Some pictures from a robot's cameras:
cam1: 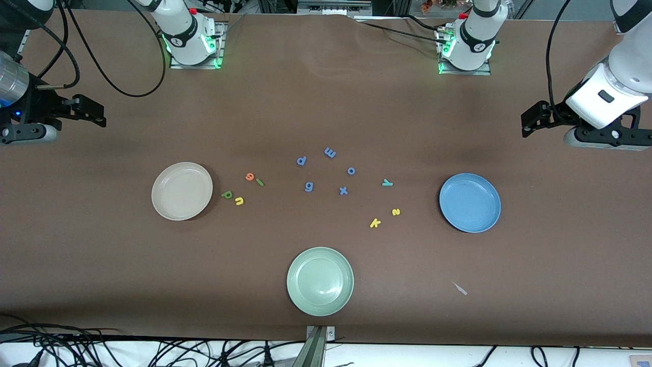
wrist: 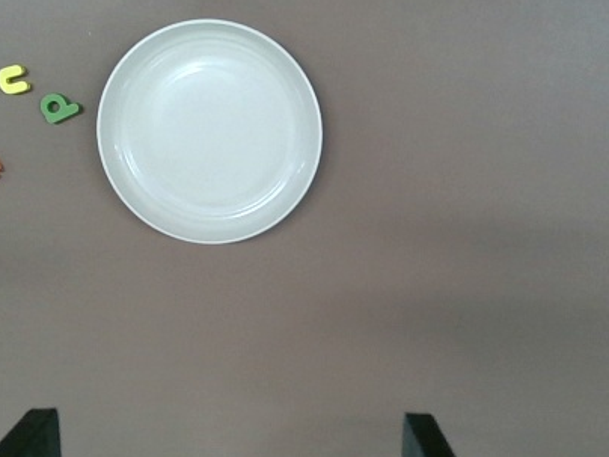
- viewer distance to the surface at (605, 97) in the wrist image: 543 millimetres
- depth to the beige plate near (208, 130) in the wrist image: 528 millimetres
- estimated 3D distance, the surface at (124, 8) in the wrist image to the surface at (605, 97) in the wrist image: 443 millimetres
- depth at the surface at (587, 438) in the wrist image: 634 millimetres
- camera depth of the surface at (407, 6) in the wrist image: 513 millimetres
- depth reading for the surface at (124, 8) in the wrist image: 501 millimetres
